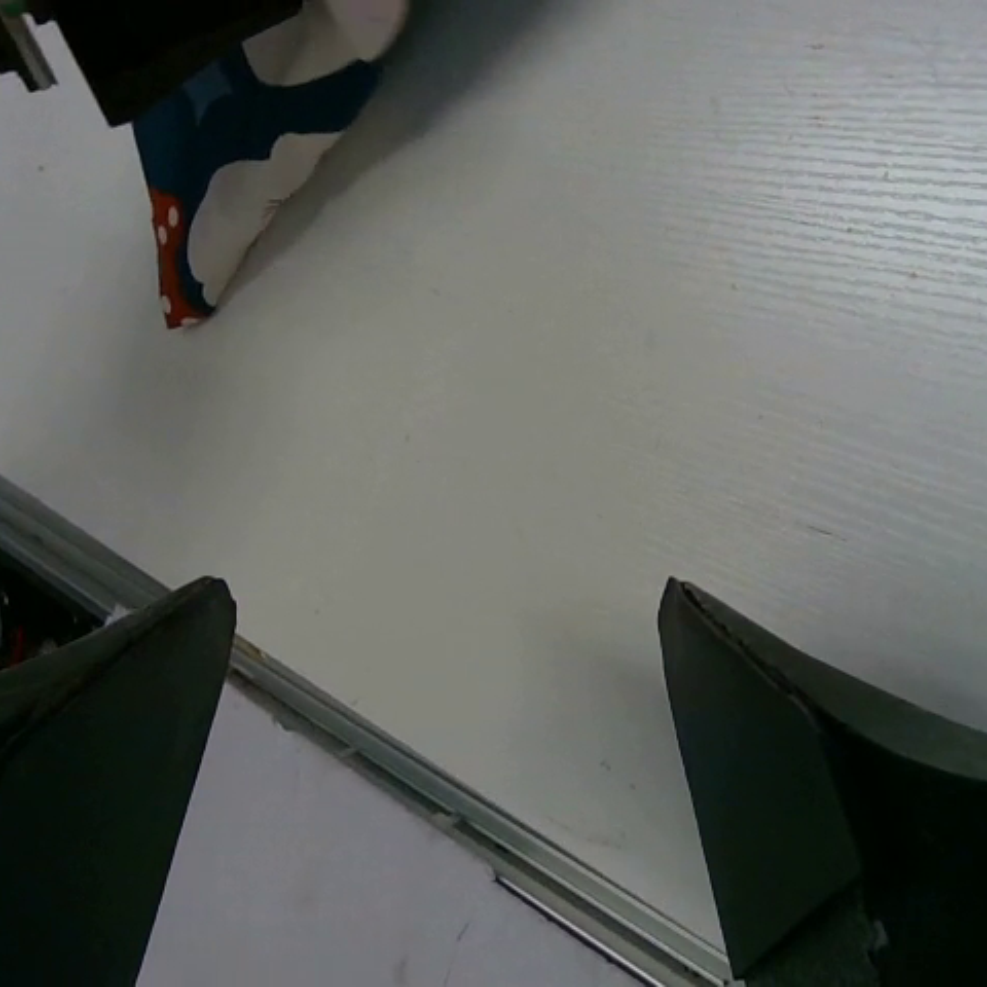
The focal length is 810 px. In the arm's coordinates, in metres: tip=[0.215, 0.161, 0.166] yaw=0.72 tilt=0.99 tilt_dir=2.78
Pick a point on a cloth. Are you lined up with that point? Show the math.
Cloth: pixel (239, 138)
Going straight down, the gripper lands at: (718, 536)
Gap right in the picture ≈ -0.203 m
Gap up in the picture ≈ 0.164 m
Picture right, in the arm's axes = (cos(yaw), sin(yaw)) = (cos(0.72), sin(0.72)) = (0.752, 0.659)
Picture up, in the arm's axes = (-sin(yaw), cos(yaw)) = (-0.659, 0.752)
Move = gap right × picture right + gap up × picture up = -0.203 × (0.752, 0.659) + 0.164 × (-0.659, 0.752) = (-0.261, -0.010) m
New position = tip + move = (0.215, 0.161) + (-0.261, -0.010) = (-0.046, 0.151) m
Distance to move = √((-0.261)² + (-0.010)²) = 0.261 m
Lined up (within 0.02 m)? 0.261 ≥ 0.02, so no
